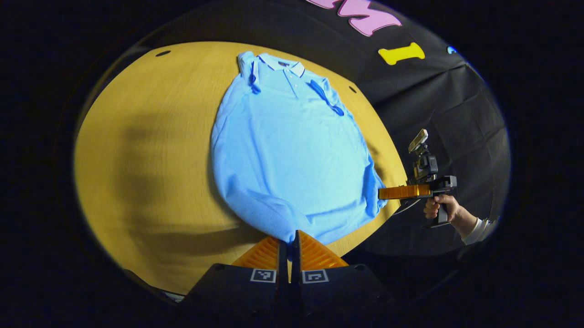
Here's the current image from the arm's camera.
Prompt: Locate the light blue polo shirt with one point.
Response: column 292, row 154

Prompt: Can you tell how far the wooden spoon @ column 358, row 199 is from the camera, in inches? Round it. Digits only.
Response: no wooden spoon visible

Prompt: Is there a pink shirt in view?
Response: no

